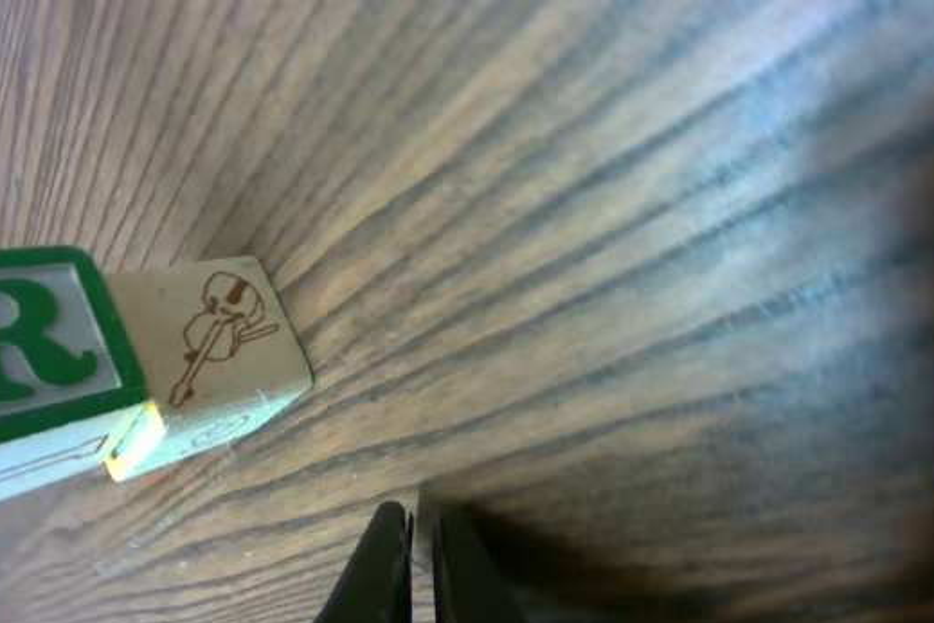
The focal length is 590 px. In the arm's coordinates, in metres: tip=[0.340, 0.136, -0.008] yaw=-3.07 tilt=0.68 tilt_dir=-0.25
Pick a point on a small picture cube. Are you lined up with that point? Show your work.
Small picture cube: pixel (0, 357)
Where the gripper would land, going straight down: (453, 523)
Offset right in the picture ~ -0.043 m
Offset up in the picture ~ 0.032 m
Picture right, in the arm's axes = (cos(yaw), sin(yaw)) = (cos(-3.07), sin(-3.07)) = (-0.997, -0.072)
Picture up, in the arm's axes = (-sin(yaw), cos(yaw)) = (0.072, -0.997)
Move = offset right * picture right + offset up * picture up = -0.043 * (-0.997, -0.072) + 0.032 * (0.072, -0.997) = (0.045, -0.029) m
New position = tip + move = (0.340, 0.136) + (0.045, -0.029) = (0.385, 0.107) m
Length of the move = sqrt(0.045**2 + (-0.029)**2) = 0.054 m
Lined up (within 0.02 m)? 0.054 >= 0.02, so no
